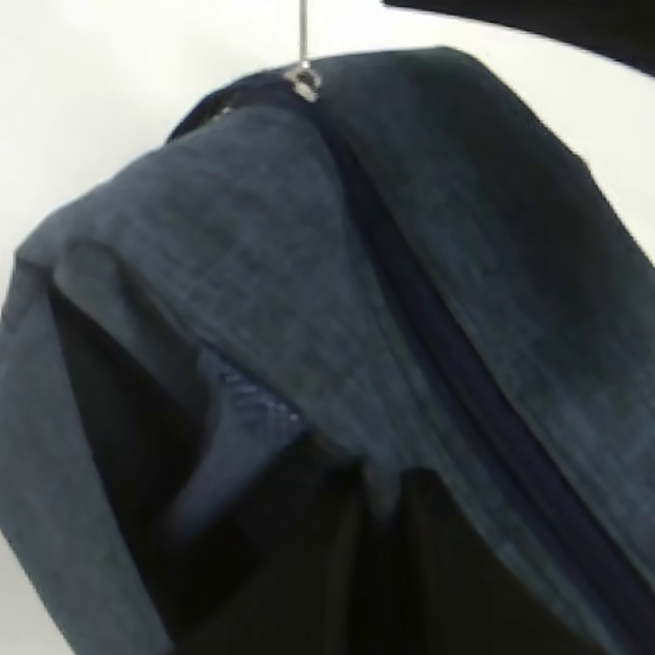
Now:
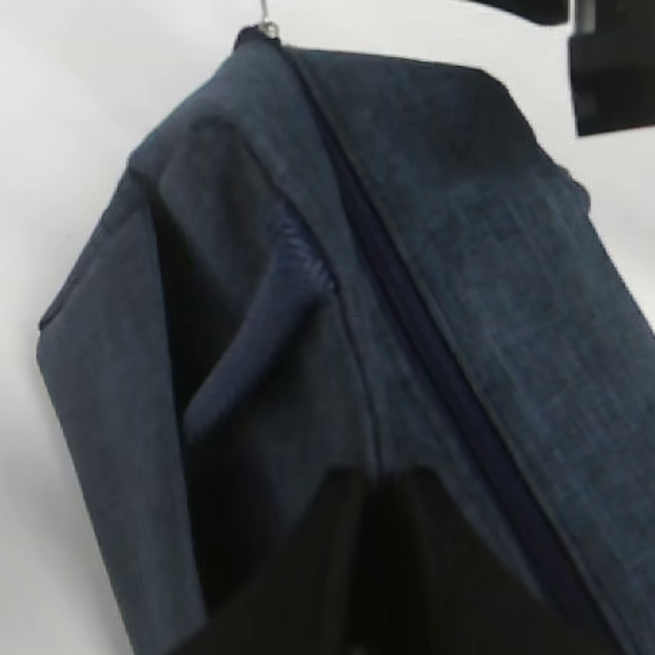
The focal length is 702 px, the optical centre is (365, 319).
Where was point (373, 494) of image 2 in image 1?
on the gripper
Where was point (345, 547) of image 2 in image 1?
on the gripper
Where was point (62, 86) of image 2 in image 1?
[91, 61]
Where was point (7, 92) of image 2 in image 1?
[34, 66]
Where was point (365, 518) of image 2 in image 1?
on the gripper
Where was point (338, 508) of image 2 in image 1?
on the gripper
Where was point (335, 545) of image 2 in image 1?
on the gripper
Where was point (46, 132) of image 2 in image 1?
[73, 109]
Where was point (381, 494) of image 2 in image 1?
on the gripper
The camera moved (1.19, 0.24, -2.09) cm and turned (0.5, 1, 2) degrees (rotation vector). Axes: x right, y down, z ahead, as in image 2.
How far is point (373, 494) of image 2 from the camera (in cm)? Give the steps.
In image 1: it moves with the camera, so can't triangulate
Estimated depth ≈ 10.8 cm
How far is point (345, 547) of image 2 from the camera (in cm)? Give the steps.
In image 1: it moves with the camera, so can't triangulate
Estimated depth ≈ 8.9 cm
